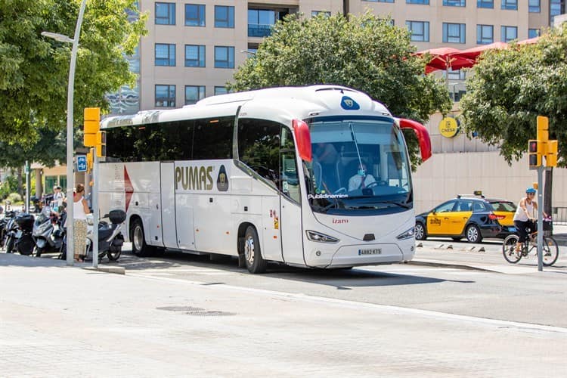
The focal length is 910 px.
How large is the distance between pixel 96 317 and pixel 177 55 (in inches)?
2282

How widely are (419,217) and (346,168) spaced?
671 inches

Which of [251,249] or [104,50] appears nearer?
[251,249]

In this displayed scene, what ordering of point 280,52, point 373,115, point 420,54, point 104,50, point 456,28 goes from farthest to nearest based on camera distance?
point 456,28 > point 420,54 > point 280,52 > point 104,50 > point 373,115

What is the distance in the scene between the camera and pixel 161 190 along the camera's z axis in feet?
76.8

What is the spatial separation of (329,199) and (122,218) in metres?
7.48

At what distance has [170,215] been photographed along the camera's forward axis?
909 inches

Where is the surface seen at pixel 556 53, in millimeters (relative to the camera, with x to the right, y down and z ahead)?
(9974, -4952, 33250)

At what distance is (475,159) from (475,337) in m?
39.1

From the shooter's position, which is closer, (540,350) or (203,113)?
(540,350)

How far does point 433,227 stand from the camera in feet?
110

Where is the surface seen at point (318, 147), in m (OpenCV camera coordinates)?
(0.68, -0.81, 17.69)

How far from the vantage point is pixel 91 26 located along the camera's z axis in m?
26.1

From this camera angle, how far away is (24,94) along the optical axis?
24.6 m

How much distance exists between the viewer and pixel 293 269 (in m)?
20.9

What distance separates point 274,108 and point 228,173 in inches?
92.0

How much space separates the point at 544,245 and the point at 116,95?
50.7 m

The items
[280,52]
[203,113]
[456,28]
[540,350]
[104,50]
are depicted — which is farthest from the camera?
[456,28]

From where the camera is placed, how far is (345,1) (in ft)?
238

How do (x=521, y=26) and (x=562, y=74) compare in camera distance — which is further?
(x=521, y=26)

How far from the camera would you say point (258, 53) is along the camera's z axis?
41.6 metres

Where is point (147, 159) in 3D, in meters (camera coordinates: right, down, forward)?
(-3.62, -0.77, 24.14)

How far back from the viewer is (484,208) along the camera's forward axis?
31.8m
